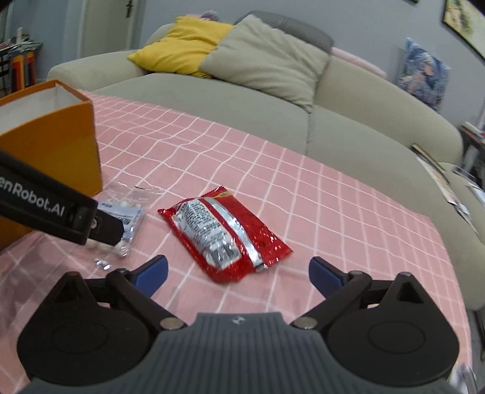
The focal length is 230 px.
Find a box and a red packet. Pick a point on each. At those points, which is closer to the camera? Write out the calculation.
Box: pixel (66, 137), depth ≈ 16.1 cm
Red packet: pixel (228, 241), depth ≈ 19.5 cm
Comparison: 16.1 < 19.5
Closer to the camera: box
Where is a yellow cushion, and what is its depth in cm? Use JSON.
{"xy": [191, 40], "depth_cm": 78.1}
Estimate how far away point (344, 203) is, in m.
0.327
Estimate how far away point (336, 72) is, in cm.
84.3
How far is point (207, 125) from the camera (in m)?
0.430
